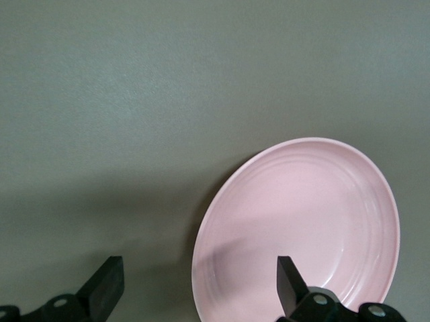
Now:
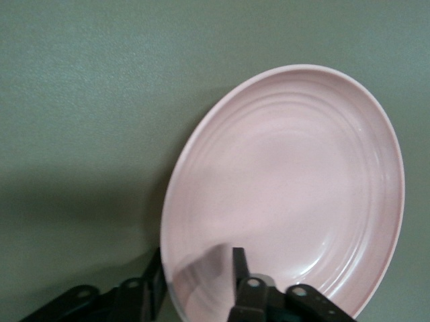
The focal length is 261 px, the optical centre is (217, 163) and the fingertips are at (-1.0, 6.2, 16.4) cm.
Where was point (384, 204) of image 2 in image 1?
[382, 237]
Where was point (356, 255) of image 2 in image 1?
[363, 273]
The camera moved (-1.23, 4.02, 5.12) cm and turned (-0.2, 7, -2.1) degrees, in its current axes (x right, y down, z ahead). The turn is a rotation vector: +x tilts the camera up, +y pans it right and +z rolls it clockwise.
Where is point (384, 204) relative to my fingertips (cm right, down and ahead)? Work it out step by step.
Match in image 1: (382, 237)
Lens distortion: small
With the camera's turn undone = (382, 237) rotated by (0.2, -7, 2.1) degrees = (338, 236)
Shift in x = 338 - 384 = -46 px
Pixels from centre = 338 - 217 = 121 px
Depth = (focal length × move right - pixels from centre × move ahead) / shift = (261 × (-1.23) - 121 × 5.12) / (-46) = (-321.03 - 619.52) / (-46) = -940.55 / (-46) = 20.4 cm
Right of the camera ≈ 13.2 cm
Down from the camera ≈ 3.2 cm
From the fingertips = (right, down, depth) - fingertips = (13.2, 3.2, 20.4) - (-1.0, 6.2, 16.4) = (14.2, -3.0, 4.0) cm
Between the fingers? no
